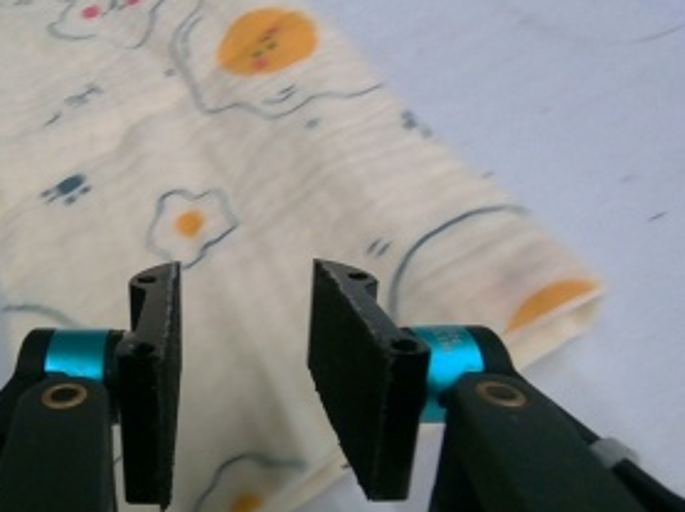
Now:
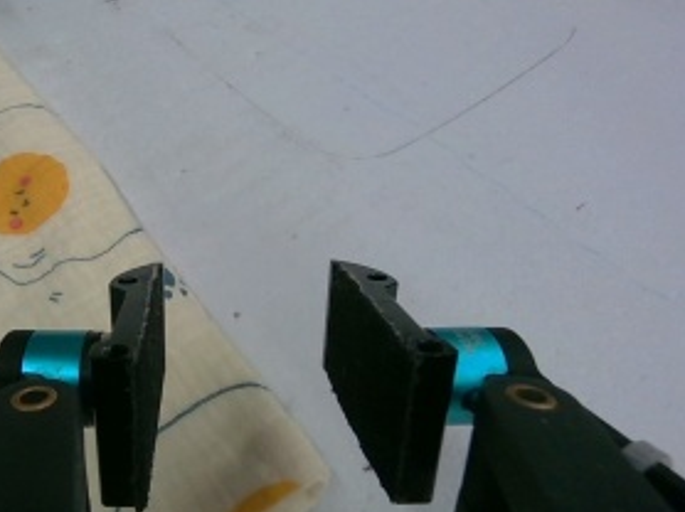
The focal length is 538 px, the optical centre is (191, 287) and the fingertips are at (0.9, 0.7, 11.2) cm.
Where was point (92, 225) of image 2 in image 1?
[339, 73]
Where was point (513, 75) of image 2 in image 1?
out of view
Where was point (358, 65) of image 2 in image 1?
out of view
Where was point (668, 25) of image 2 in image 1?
out of view
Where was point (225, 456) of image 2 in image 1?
[485, 268]
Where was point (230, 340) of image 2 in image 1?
[476, 175]
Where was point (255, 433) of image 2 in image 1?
[512, 251]
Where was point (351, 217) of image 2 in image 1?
[605, 92]
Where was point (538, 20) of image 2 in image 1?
out of view
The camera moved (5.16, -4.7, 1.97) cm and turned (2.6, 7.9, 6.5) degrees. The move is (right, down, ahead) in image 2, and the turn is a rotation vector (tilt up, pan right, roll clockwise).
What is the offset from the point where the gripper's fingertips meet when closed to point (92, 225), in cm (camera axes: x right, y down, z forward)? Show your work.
Same point in image 1: (339, 73)
Lens distortion: small
Without the rotation = (339, 73) rotated by (-2.6, -7.9, -6.5) degrees = (237, 95)
Shift in x = 237 − 92 = 145 px
Pixels from centre = 237 − 191 = 46 px
Depth = (focal length × move right − pixels from centre × move ahead) / shift = (538 × 5.16 − 46 × 1.97) / 145 = (2776.08 − 90.62) / 145 = 2685.46 / 145 = 18.5 cm
Right of the camera = (x − centre x) × depth / focal length = (92 − 191) × 18.5 / 538 = -3.4 cm
Down from the camera = (y − centre y) × depth / focal length = (225 − 287) × 18.5 / 538 = -2.1 cm
Offset = (right, down, depth) − fingertips = (-3.4, -2.1, 18.5) − (0.9, 0.7, 11.2) = (-4.3, -2.8, 7.3) cm
Would the fingertips close on that exact spot? no
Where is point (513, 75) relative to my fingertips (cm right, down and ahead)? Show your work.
Same point in image 1: out of view, so can't triangulate
Depth by eye ≈ 20.7 cm
Right of the camera ≈ 12.5 cm
Down from the camera ≈ -8.3 cm
Offset = (right, down, depth) − fingertips = (12.5, -8.3, 20.7) − (0.9, 0.7, 11.2) = (11.6, -9.0, 9.5) cm
Would the fingertips close on that exact spot? no
